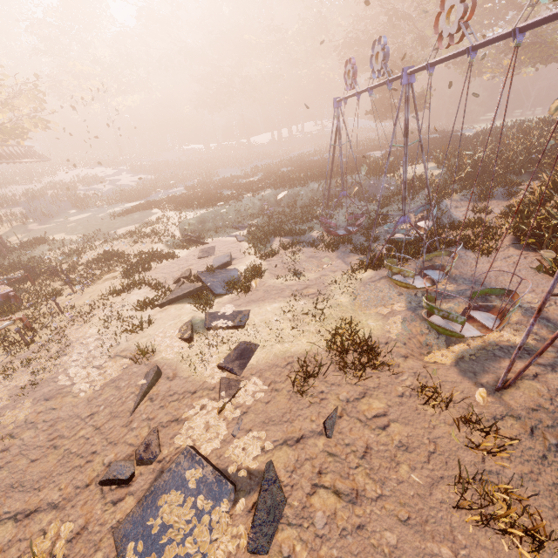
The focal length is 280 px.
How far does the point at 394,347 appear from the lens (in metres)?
7.03

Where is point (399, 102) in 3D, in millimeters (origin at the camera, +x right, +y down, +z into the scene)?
(3672, -5369, 8484)

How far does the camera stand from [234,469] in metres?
5.06

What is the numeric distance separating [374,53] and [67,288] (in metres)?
16.3

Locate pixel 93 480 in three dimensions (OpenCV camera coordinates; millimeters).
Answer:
(-3556, 3874, 5355)

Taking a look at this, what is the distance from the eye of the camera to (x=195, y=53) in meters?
51.0

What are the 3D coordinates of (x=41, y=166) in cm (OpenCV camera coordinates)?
(-4561, -2168, 5356)

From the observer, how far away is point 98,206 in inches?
1325

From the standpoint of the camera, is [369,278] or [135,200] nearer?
[369,278]

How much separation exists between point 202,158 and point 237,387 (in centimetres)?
5767

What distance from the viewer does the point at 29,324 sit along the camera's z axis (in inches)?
417

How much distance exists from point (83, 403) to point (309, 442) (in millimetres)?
5924

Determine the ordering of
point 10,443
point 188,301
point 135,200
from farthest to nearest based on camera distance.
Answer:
point 135,200
point 188,301
point 10,443

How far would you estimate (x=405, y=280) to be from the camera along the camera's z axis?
9211 millimetres

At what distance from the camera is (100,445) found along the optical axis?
19.8 feet

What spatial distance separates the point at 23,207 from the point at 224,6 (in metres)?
55.1

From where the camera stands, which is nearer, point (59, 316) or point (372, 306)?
point (372, 306)

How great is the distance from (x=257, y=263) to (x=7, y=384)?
365 inches

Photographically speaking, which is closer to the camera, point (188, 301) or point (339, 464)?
point (339, 464)

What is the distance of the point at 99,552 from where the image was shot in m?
4.34

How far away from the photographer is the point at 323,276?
10906 millimetres

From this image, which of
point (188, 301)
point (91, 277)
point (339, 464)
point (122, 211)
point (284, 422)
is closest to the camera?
point (339, 464)

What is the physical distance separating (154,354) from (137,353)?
19.6 inches
